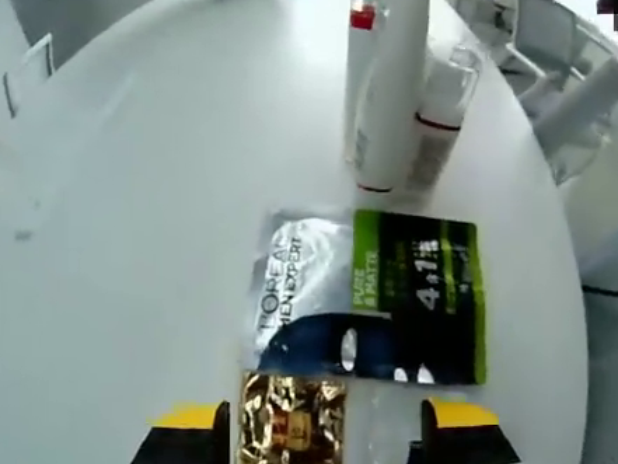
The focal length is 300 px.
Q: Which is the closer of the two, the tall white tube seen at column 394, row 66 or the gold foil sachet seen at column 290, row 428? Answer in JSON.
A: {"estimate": "tall white tube"}
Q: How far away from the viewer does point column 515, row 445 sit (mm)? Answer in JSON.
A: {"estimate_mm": 122}
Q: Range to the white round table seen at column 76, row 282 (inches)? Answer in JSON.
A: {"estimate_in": 7.9}
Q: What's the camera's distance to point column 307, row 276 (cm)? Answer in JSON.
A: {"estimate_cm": 19.0}
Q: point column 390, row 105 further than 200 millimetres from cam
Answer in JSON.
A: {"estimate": false}
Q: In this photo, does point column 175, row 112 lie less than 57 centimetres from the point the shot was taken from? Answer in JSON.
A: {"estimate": true}
